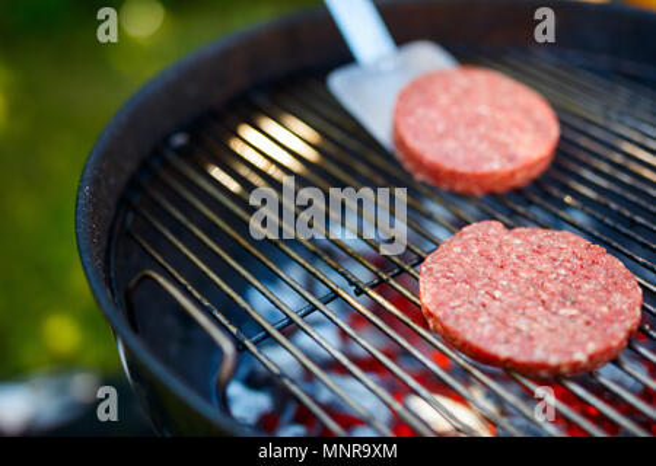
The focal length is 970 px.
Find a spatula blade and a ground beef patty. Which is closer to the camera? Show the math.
Spatula blade: at (384, 85), depth ≈ 60.3 cm
Ground beef patty: at (528, 297), depth ≈ 46.2 cm
Compare the depths: 46.2 < 60.3
Answer: ground beef patty
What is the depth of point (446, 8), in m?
0.65
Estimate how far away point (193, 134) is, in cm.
59.4
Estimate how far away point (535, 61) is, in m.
0.65
